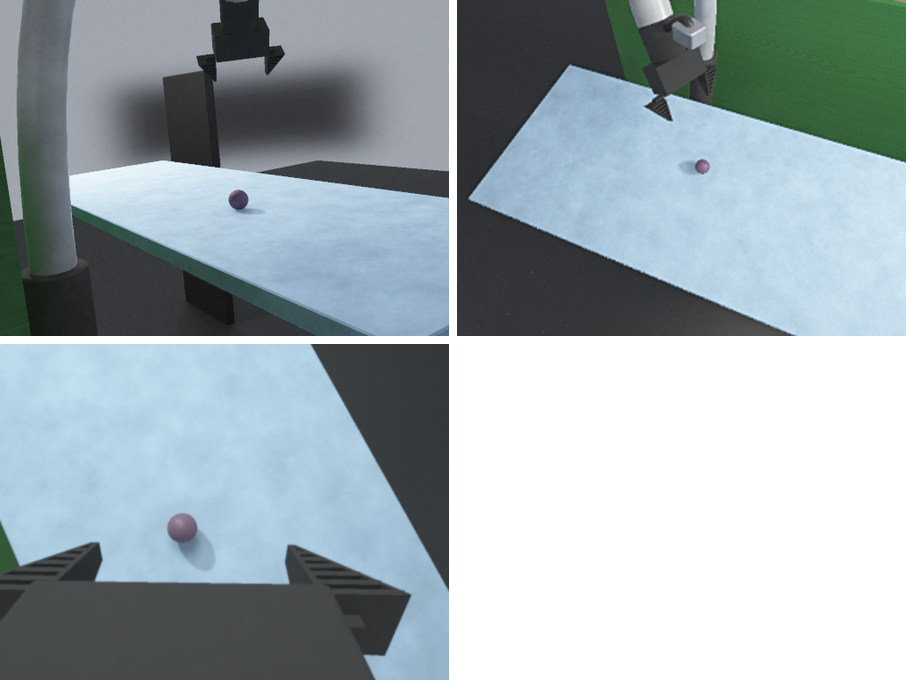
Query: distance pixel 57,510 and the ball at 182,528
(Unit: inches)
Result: ~7.1 inches
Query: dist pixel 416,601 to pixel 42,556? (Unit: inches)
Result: ~20.3 inches
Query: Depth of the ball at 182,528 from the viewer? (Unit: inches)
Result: ~14.4 inches
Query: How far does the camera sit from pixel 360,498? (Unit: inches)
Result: ~17.0 inches
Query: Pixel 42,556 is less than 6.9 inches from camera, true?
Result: no
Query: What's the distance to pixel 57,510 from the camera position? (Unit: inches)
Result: ~15.5 inches
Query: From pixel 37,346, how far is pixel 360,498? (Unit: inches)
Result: ~20.3 inches
